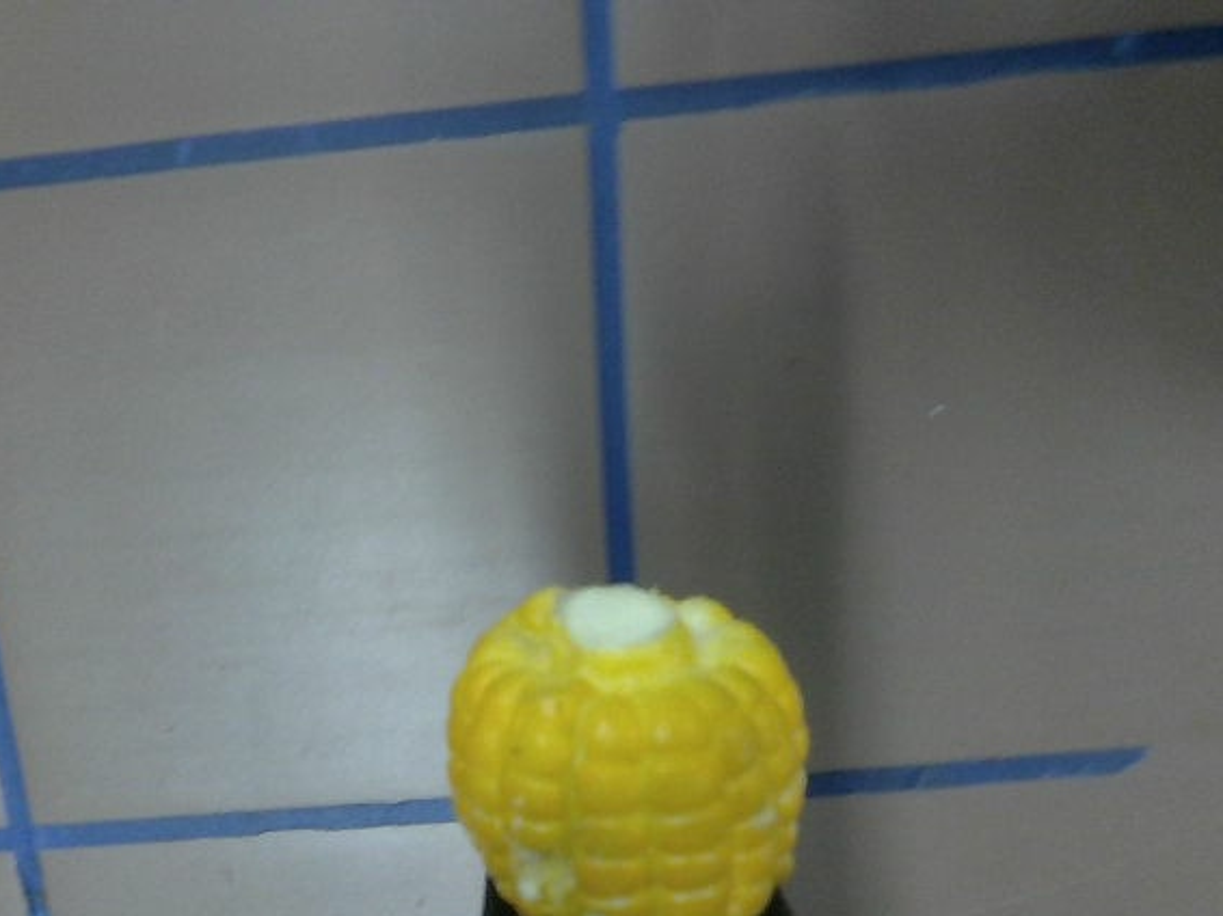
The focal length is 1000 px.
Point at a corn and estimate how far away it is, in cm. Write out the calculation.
Pixel: (629, 739)
Endpoints: (457, 811), (798, 811)
Size in pixels = 798 - 457 = 341 px
Real size ~ 5.1 cm
Distance = focal length * real size / size in pixels = 1000 * 5.1 / 341 = 15.0 cm
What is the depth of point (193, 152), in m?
0.325
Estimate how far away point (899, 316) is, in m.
0.326
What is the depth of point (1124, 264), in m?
0.319
